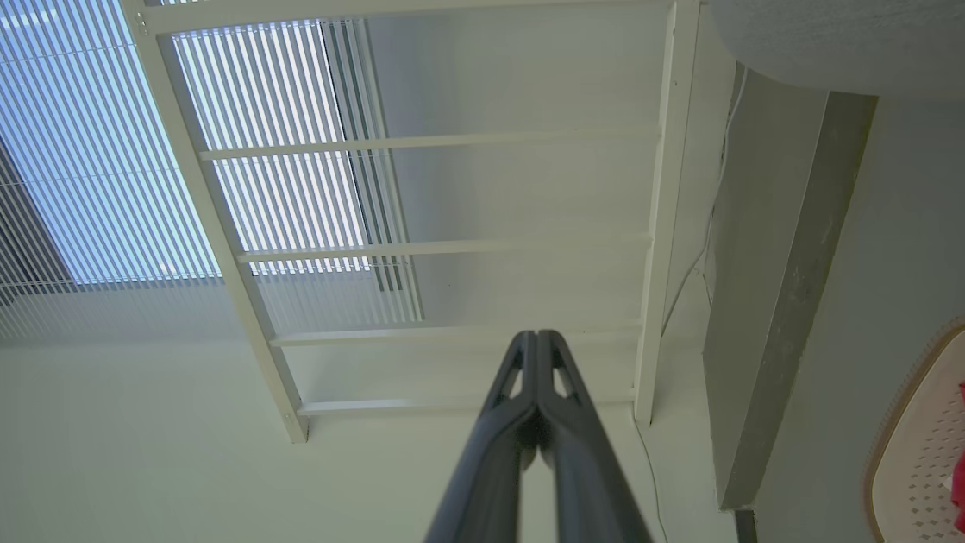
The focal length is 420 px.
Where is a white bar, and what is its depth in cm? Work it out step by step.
Location: (430, 141)
Opposite edges: (200, 153), (659, 130)
Apparent size = √((659 − 200)² + (153 − 130)²) = 460 px
True size ≈ 82.4 cm
Depth = focal length × true size / apparent size = 420 × 82.4 / 460 = 75.2 cm
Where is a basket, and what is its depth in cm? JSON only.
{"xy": [924, 438], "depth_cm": 40.4}
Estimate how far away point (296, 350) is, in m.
1.146
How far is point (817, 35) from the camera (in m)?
0.236
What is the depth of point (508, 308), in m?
1.129
